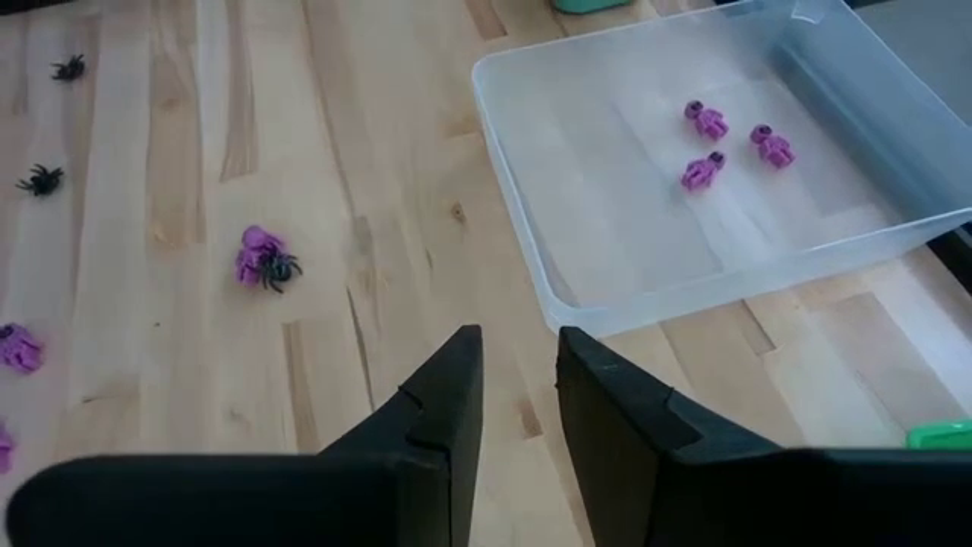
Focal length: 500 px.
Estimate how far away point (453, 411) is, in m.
0.068
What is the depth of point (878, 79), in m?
0.311
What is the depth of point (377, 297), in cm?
31.2
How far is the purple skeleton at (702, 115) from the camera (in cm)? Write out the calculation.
True size ~ 3.6 cm
Endpoints: (689, 102), (723, 136)
Size in pixels = sqrt((723 - 689)**2 + (136 - 102)**2) = 48 px
Distance from the camera = focal length * true size / size in pixels = 500 * 3.6 / 48 = 37.5 cm
